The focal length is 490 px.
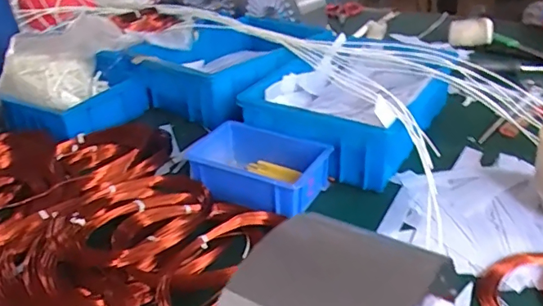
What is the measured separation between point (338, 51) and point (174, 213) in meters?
0.385

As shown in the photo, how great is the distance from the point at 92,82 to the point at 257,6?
353 millimetres

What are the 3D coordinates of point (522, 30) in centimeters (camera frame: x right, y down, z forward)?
(62.4, -30.5, 123.1)

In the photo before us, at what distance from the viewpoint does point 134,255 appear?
451mm

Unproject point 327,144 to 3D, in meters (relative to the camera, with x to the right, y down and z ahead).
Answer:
(0.063, -0.010, 0.558)

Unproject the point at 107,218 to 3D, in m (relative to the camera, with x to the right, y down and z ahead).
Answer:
(-0.166, 0.067, 0.501)

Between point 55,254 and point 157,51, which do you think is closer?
point 55,254

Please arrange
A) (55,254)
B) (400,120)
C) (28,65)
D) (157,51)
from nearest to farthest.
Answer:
(55,254)
(400,120)
(28,65)
(157,51)

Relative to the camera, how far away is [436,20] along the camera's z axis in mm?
1138

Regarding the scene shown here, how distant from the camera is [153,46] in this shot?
30.26 inches

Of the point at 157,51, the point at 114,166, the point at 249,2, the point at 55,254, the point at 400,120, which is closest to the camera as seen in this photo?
the point at 55,254

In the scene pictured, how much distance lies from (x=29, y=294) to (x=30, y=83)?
35.4 cm

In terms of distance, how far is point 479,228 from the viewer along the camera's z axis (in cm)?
49.6

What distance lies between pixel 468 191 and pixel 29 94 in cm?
58.0

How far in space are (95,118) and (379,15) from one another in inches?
29.75

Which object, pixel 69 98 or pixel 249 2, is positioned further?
pixel 249 2

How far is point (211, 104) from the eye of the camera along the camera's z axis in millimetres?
673

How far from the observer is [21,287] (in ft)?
1.457

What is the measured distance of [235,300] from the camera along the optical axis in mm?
196

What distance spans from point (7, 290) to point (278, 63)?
0.433 metres

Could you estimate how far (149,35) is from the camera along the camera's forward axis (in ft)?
2.516

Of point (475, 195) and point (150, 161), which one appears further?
point (150, 161)

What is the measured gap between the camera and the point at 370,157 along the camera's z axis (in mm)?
532
